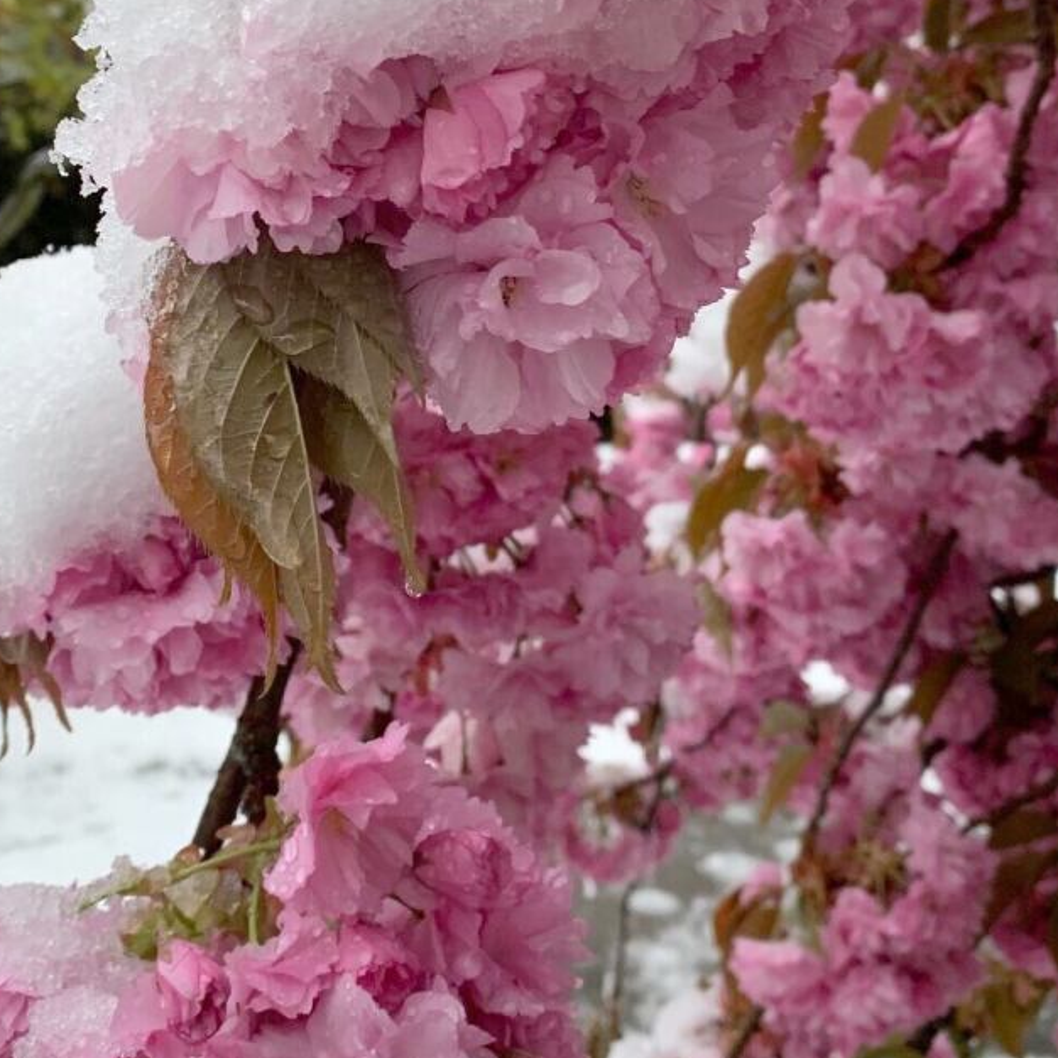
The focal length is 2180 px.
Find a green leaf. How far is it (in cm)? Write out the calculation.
Pixel: (245, 441)
Edges: (176, 252), (332, 685)
Apparent span = sqrt((332 - 176)^2 + (685 - 252)^2) = 460 px
True span ≈ 6.8 cm
Distance = focal length * true span / apparent span = 2180 * 6.8 / 460 = 32.2 cm
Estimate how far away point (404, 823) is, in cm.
38.1
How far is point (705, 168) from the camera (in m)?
0.329
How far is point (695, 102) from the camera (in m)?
0.333
